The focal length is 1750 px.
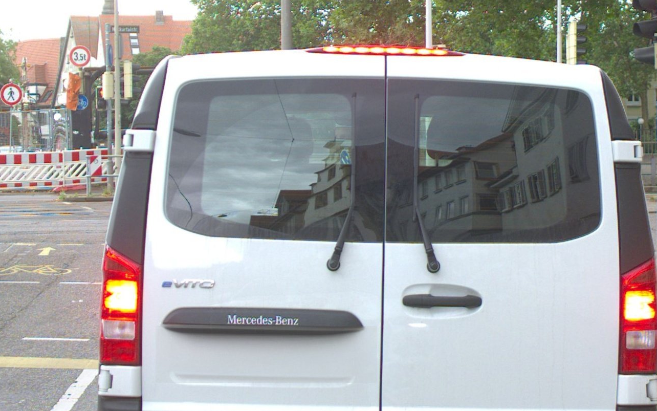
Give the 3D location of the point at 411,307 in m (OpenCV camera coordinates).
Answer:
(0.26, 0.31, 5.43)

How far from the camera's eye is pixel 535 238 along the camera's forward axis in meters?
5.50

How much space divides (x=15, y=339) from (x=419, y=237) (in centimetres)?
843

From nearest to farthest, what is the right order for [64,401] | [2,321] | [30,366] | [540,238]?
1. [540,238]
2. [64,401]
3. [30,366]
4. [2,321]

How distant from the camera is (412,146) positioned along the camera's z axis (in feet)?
18.0

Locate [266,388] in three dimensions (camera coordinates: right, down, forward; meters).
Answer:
(-0.19, 0.56, 5.46)

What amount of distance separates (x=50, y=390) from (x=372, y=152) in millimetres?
6021

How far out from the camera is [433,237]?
5425 mm

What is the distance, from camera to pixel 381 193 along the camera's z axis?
5438 millimetres

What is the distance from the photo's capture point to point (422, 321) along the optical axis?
5.36 m

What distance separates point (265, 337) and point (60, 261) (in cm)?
1555

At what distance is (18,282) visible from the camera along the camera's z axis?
18.2 m

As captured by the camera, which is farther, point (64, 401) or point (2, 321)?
point (2, 321)

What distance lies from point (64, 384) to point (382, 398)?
6.12 m

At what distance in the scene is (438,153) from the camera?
542cm

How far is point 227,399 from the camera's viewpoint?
546 cm

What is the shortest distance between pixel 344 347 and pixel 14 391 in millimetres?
5845

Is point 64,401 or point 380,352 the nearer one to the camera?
point 380,352

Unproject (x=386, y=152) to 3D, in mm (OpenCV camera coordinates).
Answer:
(179, -162, 5423)

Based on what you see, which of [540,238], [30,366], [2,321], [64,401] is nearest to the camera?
[540,238]

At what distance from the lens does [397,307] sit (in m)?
5.42

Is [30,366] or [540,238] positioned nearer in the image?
[540,238]

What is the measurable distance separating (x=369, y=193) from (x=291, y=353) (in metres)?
0.55
